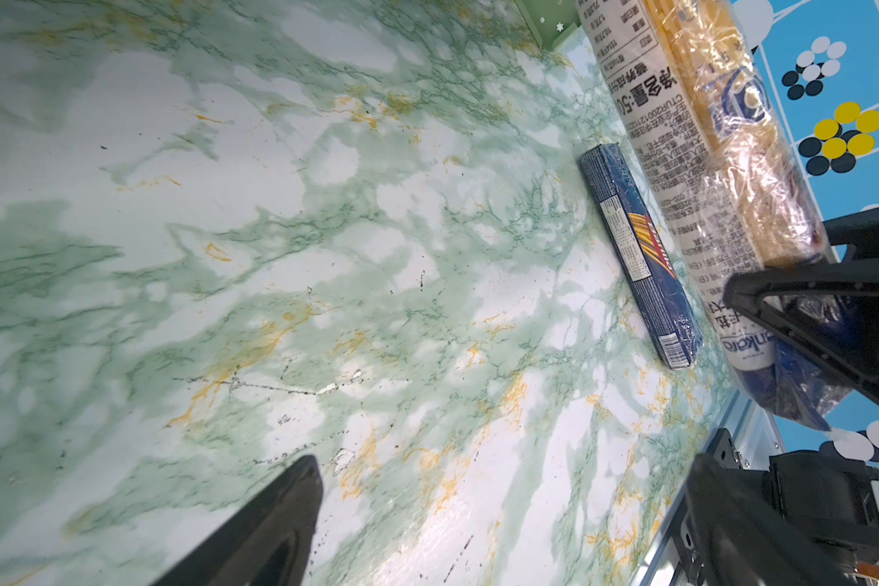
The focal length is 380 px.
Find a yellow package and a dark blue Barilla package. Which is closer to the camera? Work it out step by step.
Yellow package: at (712, 146), depth ≈ 16.6 cm
Dark blue Barilla package: at (656, 286), depth ≈ 43.7 cm
Comparison: 16.6 < 43.7
Answer: yellow package
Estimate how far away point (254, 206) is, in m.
0.208
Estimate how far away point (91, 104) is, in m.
0.174
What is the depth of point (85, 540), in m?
0.138
